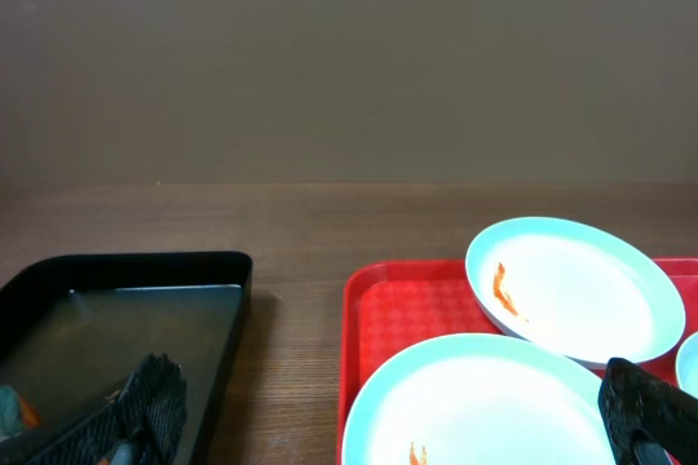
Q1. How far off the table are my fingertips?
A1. approx. 16.7 cm

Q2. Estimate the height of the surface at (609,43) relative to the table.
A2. approx. 20.0 cm

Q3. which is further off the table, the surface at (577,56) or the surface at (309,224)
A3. the surface at (577,56)

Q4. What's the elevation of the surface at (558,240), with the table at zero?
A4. approx. 2.8 cm

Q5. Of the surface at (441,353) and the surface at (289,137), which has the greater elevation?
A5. the surface at (289,137)

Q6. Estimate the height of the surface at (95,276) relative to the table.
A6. approx. 2.2 cm

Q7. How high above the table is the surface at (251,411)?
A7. approx. 0.0 cm

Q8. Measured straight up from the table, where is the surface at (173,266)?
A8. approx. 3.2 cm

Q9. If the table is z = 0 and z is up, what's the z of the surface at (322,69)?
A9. approx. 15.8 cm

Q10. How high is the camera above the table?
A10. approx. 24.4 cm

